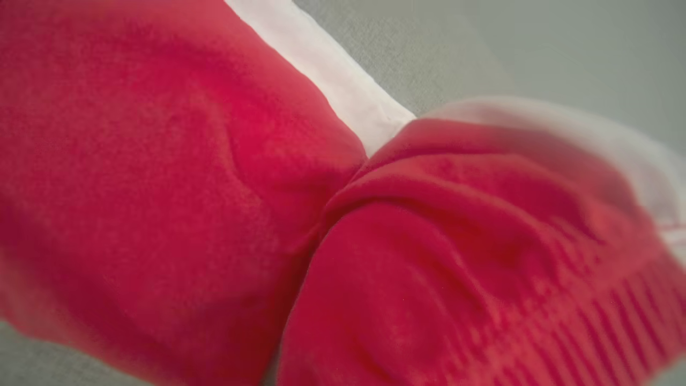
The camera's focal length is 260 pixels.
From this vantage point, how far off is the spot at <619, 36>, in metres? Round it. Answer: Estimated at 0.31 m.
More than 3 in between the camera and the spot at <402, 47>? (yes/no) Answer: yes
